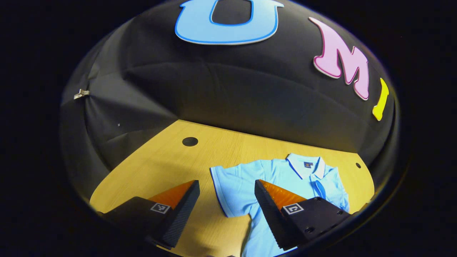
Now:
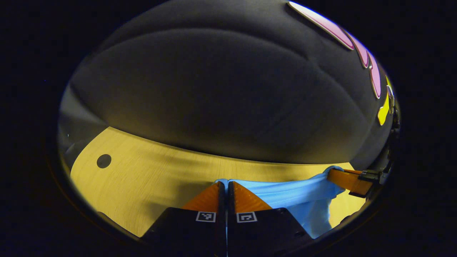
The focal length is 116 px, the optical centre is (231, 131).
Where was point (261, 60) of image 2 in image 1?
[302, 93]
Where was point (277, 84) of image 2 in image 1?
[307, 101]
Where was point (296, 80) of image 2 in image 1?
[313, 99]
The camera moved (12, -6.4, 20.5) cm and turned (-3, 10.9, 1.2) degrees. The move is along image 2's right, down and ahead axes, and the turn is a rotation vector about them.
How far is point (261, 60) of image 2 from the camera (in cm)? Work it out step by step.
Match in image 1: (302, 93)
Lens distortion: too large to triangulate
Depth by eye ≈ 9.0 cm
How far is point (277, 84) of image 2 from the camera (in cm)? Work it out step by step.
Match in image 1: (307, 101)
Lens distortion: too large to triangulate
Depth by eye ≈ 11.1 cm
